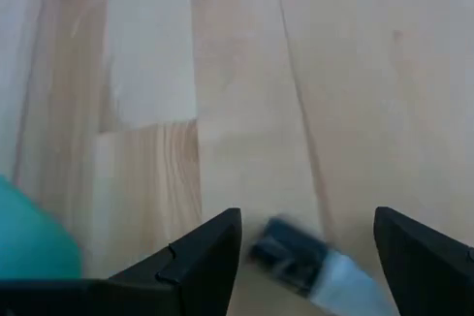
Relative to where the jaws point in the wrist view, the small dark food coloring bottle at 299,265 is 0.010 m down.
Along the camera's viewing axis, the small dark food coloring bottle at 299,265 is 0.103 m out.
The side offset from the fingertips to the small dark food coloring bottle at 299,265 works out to 0.004 m left.
